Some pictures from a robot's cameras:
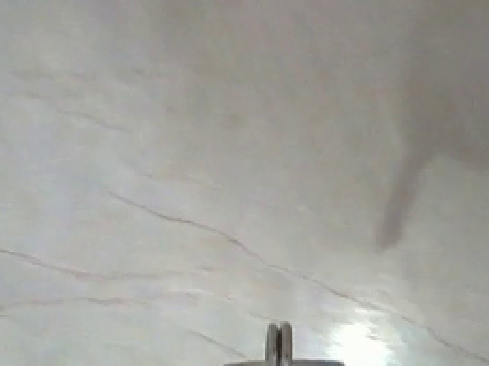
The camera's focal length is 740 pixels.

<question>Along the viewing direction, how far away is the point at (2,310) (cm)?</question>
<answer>17.6 cm</answer>
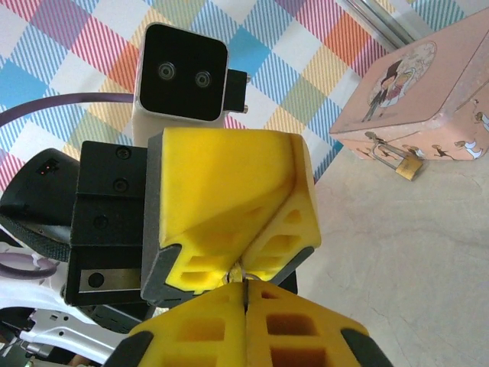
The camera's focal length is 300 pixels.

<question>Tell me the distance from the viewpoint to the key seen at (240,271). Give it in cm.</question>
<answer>8.9 cm</answer>
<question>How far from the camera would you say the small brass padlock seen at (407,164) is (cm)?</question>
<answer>43.6 cm</answer>
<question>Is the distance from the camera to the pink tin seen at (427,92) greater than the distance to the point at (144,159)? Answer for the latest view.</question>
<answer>yes</answer>
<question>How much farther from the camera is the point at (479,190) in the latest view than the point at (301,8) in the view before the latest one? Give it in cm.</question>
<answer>21.4 cm</answer>
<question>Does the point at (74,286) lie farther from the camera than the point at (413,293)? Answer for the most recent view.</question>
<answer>no</answer>
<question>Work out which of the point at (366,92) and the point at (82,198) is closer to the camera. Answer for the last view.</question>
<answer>the point at (82,198)</answer>
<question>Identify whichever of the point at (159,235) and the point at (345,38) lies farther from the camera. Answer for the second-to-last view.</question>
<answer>the point at (159,235)</answer>
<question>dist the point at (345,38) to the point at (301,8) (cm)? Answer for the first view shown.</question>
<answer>0.9 cm</answer>
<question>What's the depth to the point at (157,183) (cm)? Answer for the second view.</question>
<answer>8.3 cm</answer>
